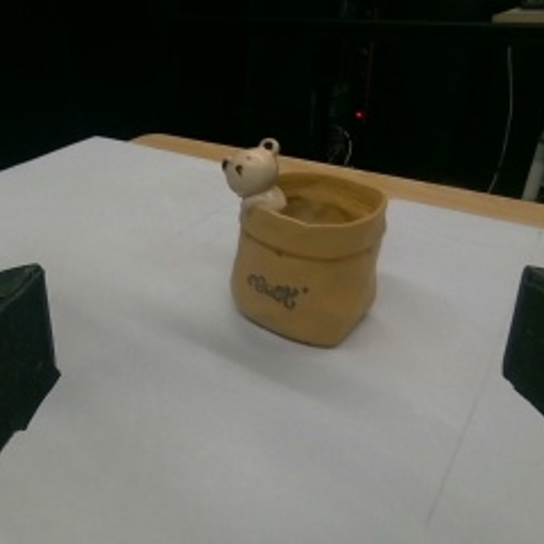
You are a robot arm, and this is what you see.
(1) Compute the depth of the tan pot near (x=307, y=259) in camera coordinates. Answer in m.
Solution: Roughly 0.247 meters.
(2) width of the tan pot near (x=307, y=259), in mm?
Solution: Roughly 74 millimeters.
